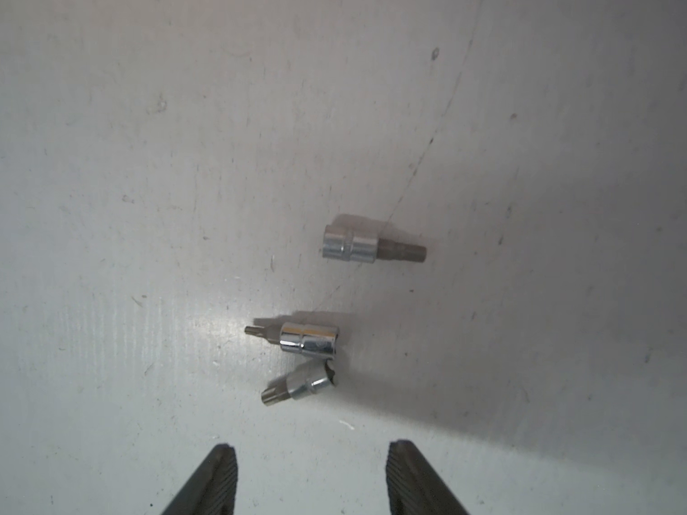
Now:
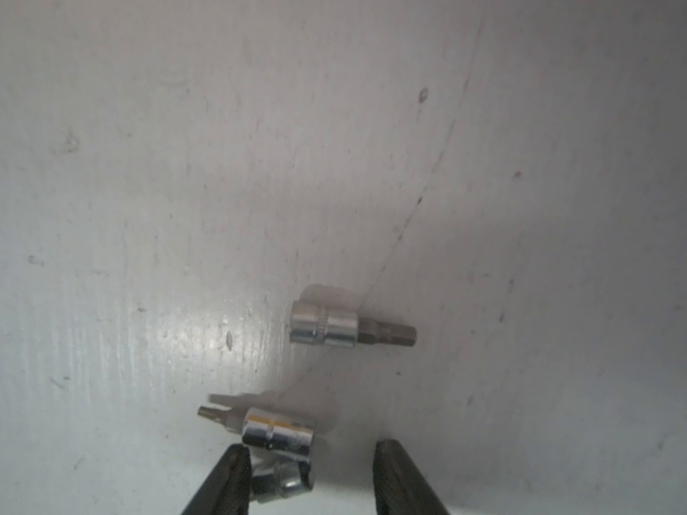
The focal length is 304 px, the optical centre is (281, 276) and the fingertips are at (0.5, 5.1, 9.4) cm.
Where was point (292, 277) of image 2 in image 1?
[325, 208]
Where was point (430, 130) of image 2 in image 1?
[440, 82]
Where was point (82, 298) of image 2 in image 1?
[160, 229]
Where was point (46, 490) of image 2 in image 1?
[122, 392]
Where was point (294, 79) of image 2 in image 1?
[332, 46]
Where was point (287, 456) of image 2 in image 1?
[316, 356]
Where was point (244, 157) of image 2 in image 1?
[291, 111]
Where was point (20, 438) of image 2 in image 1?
[105, 347]
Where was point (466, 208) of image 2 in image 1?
[470, 146]
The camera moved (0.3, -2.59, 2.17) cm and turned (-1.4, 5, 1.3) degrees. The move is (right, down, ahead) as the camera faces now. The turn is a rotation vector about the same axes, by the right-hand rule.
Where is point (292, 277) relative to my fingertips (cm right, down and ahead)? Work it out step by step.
Same point in image 1: (325, 208)
Lens distortion: small
Corrected for the turn = (325, 208) rotated by (1.4, -5, -1.3) degrees = (297, 200)
Parallax in y = 200 - 277 = -77 px
Pixels from centre = 200 - 276 = -76 px
Depth = (focal length * move down - pixels from centre * move ahead) / parallax = (304 * (-2.59) - (-76) * 2.17) / (-77) = (-787.36 - (-164.92)) / (-77) = -622.44 / (-77) = 8.1 cm
Right of the camera = (x - centre x) * depth / focal length = (292 - 281) * 8.1 / 304 = 0.3 cm
Down from the camera = (y - centre y) * depth / focal length = (277 - 276) * 8.1 / 304 = 0.0 cm
Offset = (right, down, depth) - fingertips = (0.3, 0.0, 8.1) - (0.5, 5.1, 9.4) = (-0.2, -5.1, -1.3) cm
Between the fingers? no
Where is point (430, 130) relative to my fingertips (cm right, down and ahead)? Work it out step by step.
Same point in image 1: (440, 82)
Lens distortion: small, but non-square pixels can throw off triangulation
Estimated depth: about 7.6 cm
Right of the camera: about 3.8 cm
Down from the camera: about -3.4 cm
Offset = (right, down, depth) - fingertips = (3.8, -3.4, 7.6) - (0.5, 5.1, 9.4) = (3.3, -8.5, -1.8) cm
Between the fingers? no
